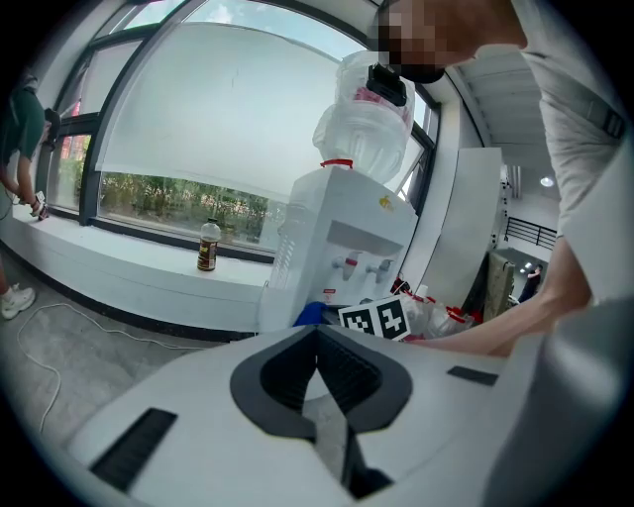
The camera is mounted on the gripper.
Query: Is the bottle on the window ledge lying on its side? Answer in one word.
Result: No
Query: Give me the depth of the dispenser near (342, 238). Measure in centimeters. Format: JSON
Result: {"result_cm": 31.0}
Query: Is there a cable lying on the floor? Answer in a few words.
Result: Yes, a white one.
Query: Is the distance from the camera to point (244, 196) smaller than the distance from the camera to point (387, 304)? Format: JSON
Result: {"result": false}
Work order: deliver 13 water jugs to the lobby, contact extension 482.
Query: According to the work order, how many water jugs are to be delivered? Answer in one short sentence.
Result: The work order calls for 13 water jugs.
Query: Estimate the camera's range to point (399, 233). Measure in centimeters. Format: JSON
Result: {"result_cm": 34.3}
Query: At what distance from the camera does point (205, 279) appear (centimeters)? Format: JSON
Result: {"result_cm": 52.0}
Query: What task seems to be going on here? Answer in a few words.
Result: Using a gripper near a water dispenser
